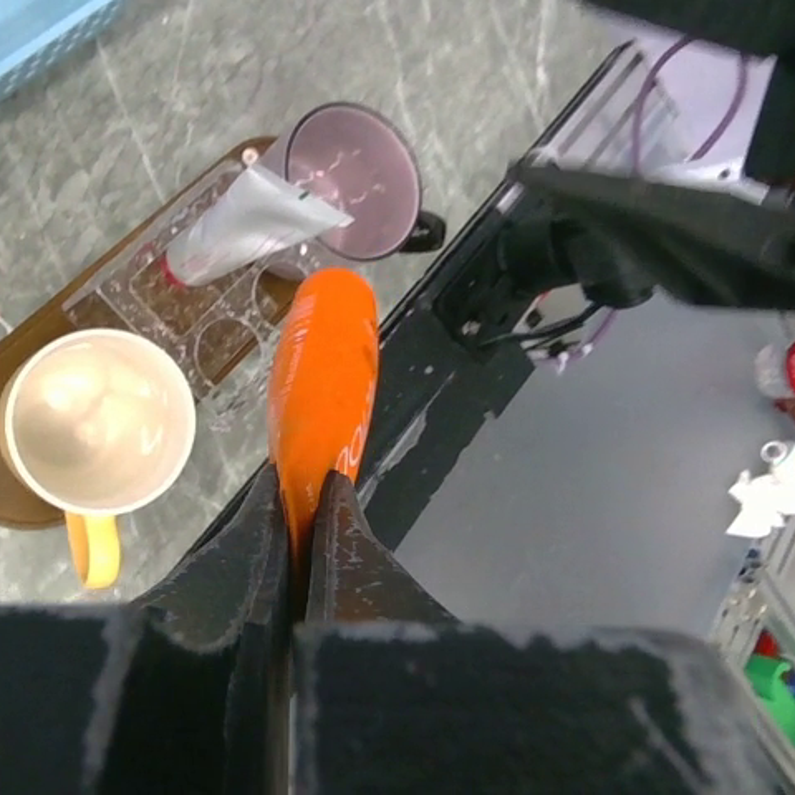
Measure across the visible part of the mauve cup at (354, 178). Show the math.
Real span: about 8.9 cm
Endpoints: (306, 113), (403, 243)
Apparent span = sqrt((403 - 306)^2 + (243 - 113)^2) = 162 px
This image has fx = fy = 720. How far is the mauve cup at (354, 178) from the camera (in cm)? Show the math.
Depth = focal length * real span / apparent span = 720 * 8.9 / 162 = 39.6 cm
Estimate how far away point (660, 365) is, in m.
0.720
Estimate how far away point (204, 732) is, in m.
0.051
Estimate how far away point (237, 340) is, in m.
0.371
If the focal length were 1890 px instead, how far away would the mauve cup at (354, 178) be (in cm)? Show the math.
Depth = focal length * real span / apparent span = 1890 * 8.9 / 162 = 103.8 cm
